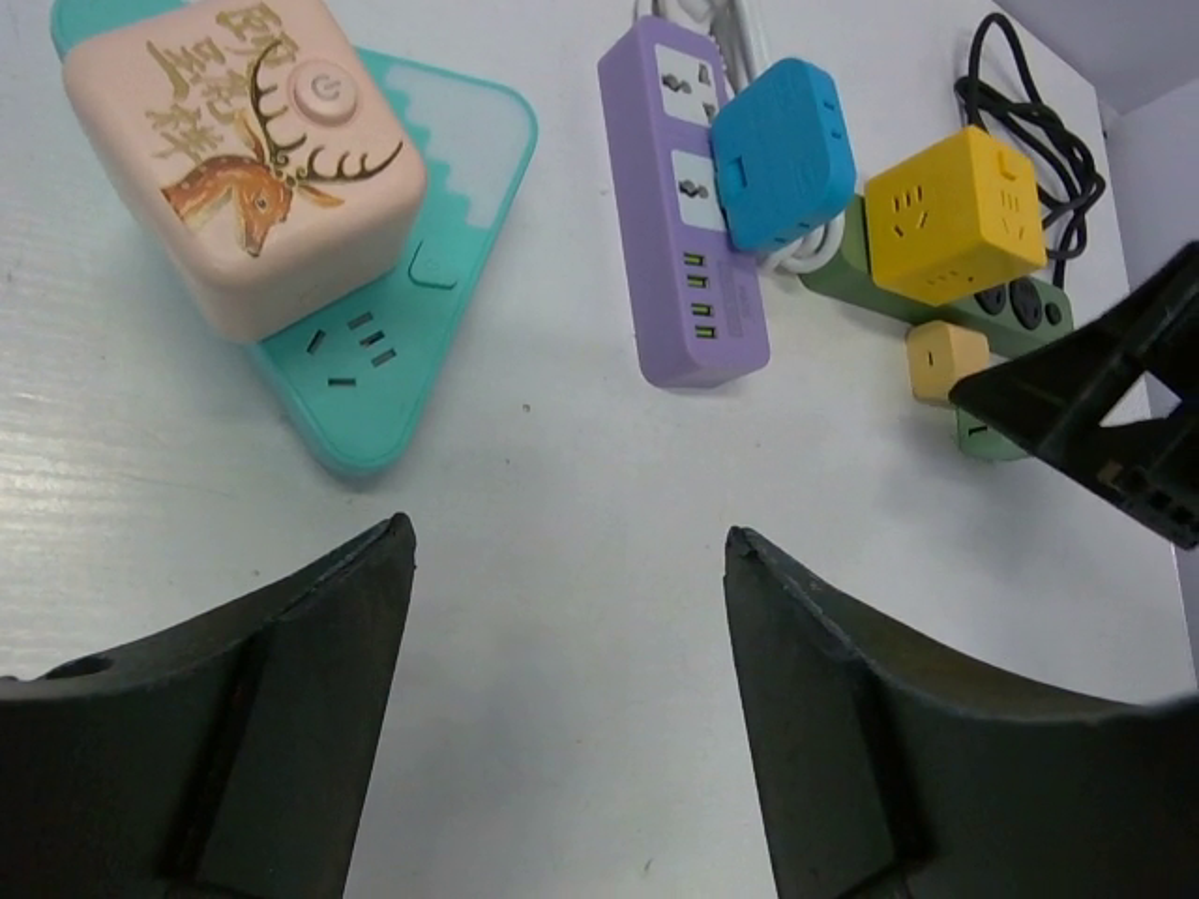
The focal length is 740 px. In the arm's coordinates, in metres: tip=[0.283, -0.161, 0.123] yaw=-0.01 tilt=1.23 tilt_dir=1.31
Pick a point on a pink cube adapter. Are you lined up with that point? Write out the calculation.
Pink cube adapter: pixel (233, 150)
Where the gripper would land if it went straight down: (381, 581)
Gap right in the picture ≈ -0.069 m
Gap up in the picture ≈ 0.076 m
Picture right, in the arm's axes = (cos(yaw), sin(yaw)) = (cos(-0.01), sin(-0.01)) = (1.000, -0.010)
Picture up, in the arm's axes = (-sin(yaw), cos(yaw)) = (0.010, 1.000)
Move = gap right * picture right + gap up * picture up = -0.069 * (1.000, -0.010) + 0.076 * (0.010, 1.000) = (-0.068, 0.077) m
Goal = tip + move = (0.283, -0.161) + (-0.068, 0.077) = (0.215, -0.084) m
Length of the move = sqrt((-0.068)^2 + 0.077^2) = 0.103 m
Lined up (within 0.02 m)? 0.103 >= 0.02, so no
